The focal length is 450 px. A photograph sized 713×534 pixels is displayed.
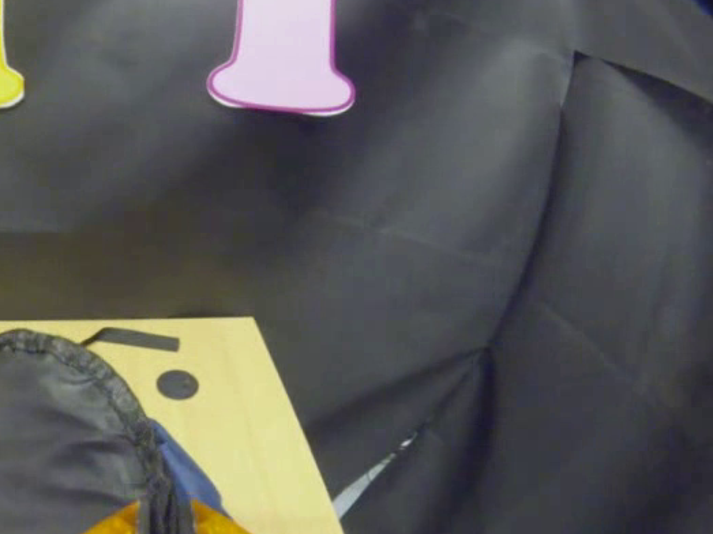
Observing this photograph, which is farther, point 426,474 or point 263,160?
point 426,474

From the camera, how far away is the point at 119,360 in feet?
1.763

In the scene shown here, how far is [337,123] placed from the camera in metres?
0.548

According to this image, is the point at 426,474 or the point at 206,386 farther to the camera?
the point at 426,474

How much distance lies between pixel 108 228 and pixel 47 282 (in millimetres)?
138

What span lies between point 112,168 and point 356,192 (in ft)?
1.028

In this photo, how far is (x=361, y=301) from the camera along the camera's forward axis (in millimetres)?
705

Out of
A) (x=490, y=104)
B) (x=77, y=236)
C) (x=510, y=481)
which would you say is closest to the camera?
(x=77, y=236)

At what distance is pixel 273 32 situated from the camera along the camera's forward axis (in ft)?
1.509

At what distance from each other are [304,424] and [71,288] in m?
0.529

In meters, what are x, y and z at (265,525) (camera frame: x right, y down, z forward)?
(-0.071, 0.295, 0.385)

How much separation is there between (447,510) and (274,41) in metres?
0.932

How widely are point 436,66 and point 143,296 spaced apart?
566 mm

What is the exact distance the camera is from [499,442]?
29.18 inches

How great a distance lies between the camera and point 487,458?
755mm

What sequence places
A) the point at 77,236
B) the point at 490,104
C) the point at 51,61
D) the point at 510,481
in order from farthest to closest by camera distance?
the point at 510,481 → the point at 490,104 → the point at 77,236 → the point at 51,61

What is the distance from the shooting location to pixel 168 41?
424mm

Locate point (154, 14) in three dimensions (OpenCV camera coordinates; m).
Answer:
(-0.175, -0.336, 0.403)

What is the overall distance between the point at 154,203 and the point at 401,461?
794mm

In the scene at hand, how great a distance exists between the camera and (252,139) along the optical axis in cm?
52.0

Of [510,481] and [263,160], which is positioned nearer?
[263,160]

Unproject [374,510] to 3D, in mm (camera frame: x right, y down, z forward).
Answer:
(97, 643, 961)

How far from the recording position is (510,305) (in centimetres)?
77.9
